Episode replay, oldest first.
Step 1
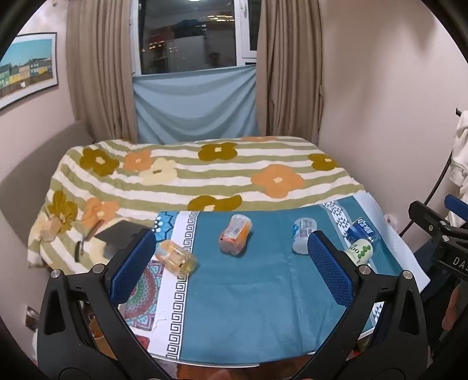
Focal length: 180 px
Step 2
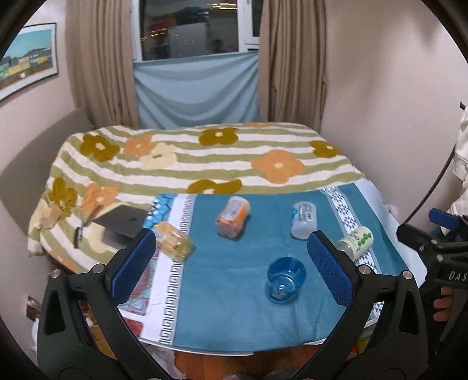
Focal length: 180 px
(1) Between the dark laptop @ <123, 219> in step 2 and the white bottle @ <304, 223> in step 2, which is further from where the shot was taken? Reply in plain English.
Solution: Of the pair the white bottle @ <304, 223> in step 2 and the dark laptop @ <123, 219> in step 2, the one farther out is the dark laptop.
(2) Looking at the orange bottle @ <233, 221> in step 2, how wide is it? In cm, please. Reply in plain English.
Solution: The span of the orange bottle @ <233, 221> in step 2 from edge to edge is 5.8 centimeters.
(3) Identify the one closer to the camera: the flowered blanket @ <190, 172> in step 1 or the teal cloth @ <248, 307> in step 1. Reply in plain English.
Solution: When the flowered blanket @ <190, 172> in step 1 and the teal cloth @ <248, 307> in step 1 are compared by distance to the camera, the closer is the teal cloth.
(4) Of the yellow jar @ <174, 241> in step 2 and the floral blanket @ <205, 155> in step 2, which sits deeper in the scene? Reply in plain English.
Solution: Of the yellow jar @ <174, 241> in step 2 and the floral blanket @ <205, 155> in step 2, the more remote from the camera is the floral blanket.
